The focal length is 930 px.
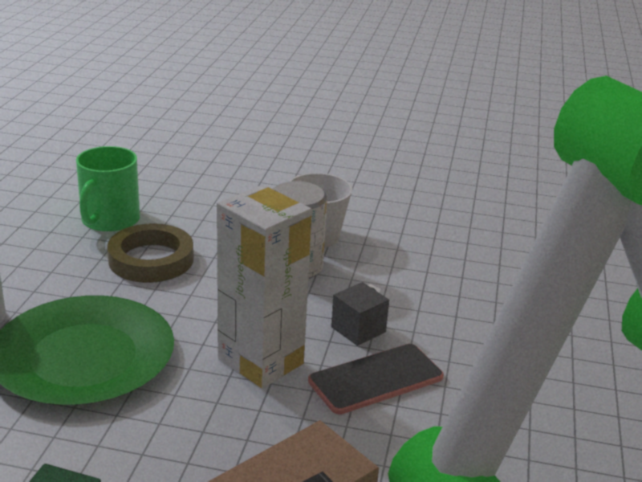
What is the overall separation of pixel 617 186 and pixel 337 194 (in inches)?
28.88

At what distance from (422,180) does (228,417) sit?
630mm

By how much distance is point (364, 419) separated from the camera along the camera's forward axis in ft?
3.198

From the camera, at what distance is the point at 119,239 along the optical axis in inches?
48.01

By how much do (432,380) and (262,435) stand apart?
0.205m

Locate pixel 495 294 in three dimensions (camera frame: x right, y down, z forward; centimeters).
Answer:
(22.4, 6.8, 119.6)

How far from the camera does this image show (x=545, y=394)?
1025 mm

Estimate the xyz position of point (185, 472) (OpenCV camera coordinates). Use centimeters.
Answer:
(-13.0, 22.3, 89.6)

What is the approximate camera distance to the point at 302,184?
1194 mm

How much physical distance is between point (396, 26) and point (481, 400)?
164.1cm

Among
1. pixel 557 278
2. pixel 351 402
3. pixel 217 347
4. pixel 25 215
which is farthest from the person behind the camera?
pixel 25 215

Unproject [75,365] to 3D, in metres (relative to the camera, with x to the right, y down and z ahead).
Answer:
(-0.270, 0.136, 1.022)

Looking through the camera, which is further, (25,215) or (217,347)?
(25,215)

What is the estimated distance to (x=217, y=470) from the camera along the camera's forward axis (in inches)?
35.46

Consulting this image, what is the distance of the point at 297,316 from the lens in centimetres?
100.5

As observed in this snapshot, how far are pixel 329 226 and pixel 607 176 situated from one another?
2.263 feet

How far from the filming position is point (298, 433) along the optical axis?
2.833 ft

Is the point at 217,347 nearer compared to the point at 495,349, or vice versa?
the point at 495,349

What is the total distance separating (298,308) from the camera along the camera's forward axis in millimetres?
1000

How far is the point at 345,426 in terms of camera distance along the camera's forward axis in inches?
37.97

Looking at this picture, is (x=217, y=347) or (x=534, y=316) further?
(x=217, y=347)

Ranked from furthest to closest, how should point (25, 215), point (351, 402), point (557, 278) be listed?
point (25, 215) → point (351, 402) → point (557, 278)

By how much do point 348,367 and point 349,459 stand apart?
207 mm
